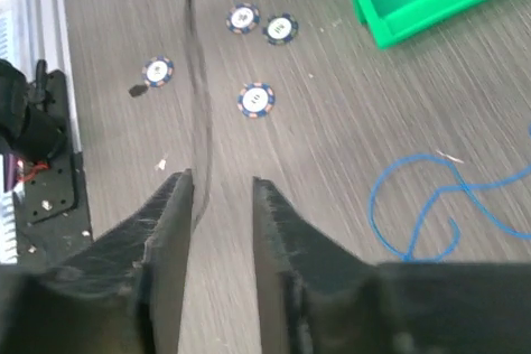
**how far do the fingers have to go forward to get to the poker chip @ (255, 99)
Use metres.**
About 0.279 metres

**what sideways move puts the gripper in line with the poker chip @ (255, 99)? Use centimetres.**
Right: 3.0 centimetres

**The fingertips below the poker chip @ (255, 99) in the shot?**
Yes

